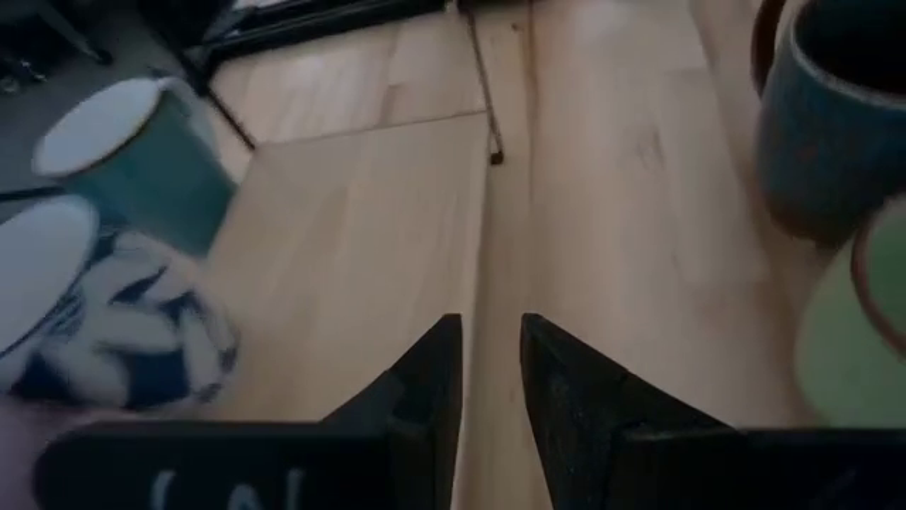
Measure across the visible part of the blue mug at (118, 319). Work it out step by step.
True size ~ 8.1 cm
Opposite edges: (118, 224), (118, 407)
Size in pixels = 407 - 224 = 183 px
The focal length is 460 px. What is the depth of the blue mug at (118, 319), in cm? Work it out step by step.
Distance from the camera = focal length * true size / size in pixels = 460 * 8.1 / 183 = 20.4 cm
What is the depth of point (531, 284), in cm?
28.8
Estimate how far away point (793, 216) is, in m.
0.244
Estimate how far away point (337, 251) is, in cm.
28.8
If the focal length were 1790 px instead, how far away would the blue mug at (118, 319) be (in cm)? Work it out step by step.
Distance from the camera = focal length * true size / size in pixels = 1790 * 8.1 / 183 = 79.2 cm
